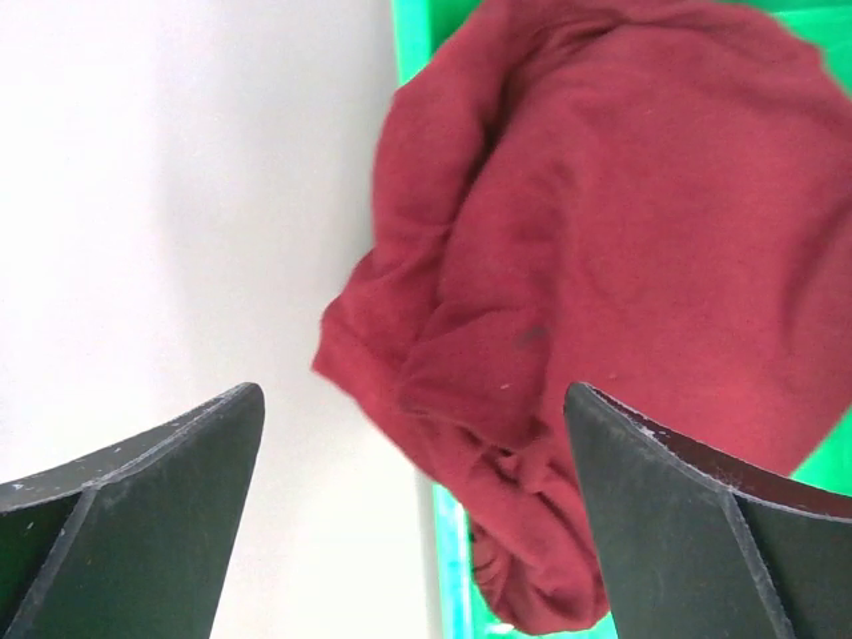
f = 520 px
To get to the green tray located at 424,23, must the maroon cloth located at 614,189 move right or left in the picture? Answer: Left
Would the fingertips overshoot the green tray located at 424,23 if the gripper advanced 7 inches? (yes/no) Answer: Yes
If the gripper moves 2.4 inches straight forward, do its fingertips overshoot the position level with the maroon cloth located at 614,189? (yes/no) Answer: No
